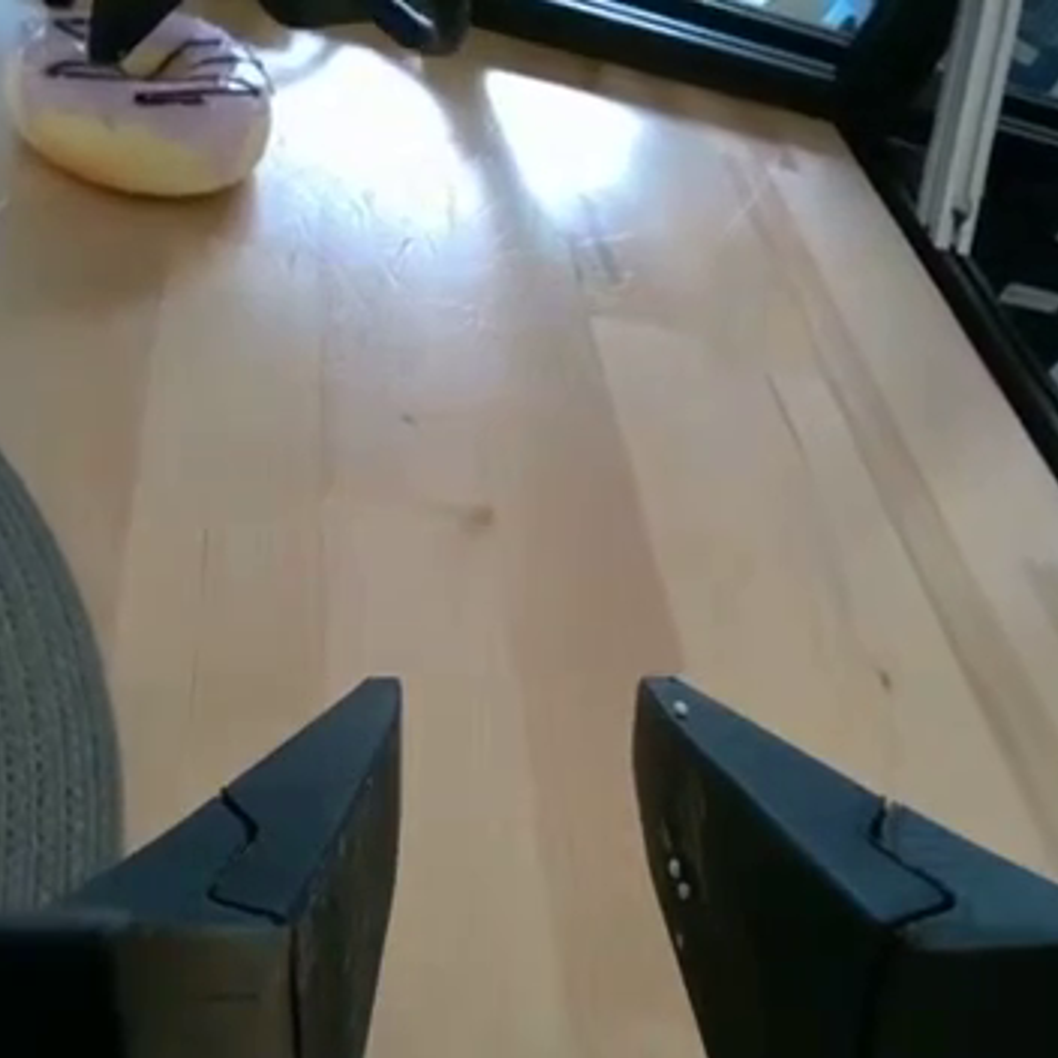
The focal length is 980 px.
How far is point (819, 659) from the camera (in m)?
0.27
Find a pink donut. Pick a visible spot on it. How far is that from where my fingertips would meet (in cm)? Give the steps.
Where the fingertips would meet: pixel (519, 720), depth ~ 11.0 cm
Pink donut: pixel (157, 133), depth ~ 30.0 cm
Forward = object depth - fingertip depth = 30.0 - 11.0 = 19.0 cm
Right of the fingertips ~ -9.4 cm
Down from the fingertips ~ -14.8 cm
Straight-line distance = sqrt(forward**2 + right**2 + down**2) = sqrt(19.0**2 + (-9.4)**2 + (-14.8)**2) = 25.9 cm
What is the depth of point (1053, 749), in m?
0.27
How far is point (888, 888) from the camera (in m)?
0.06
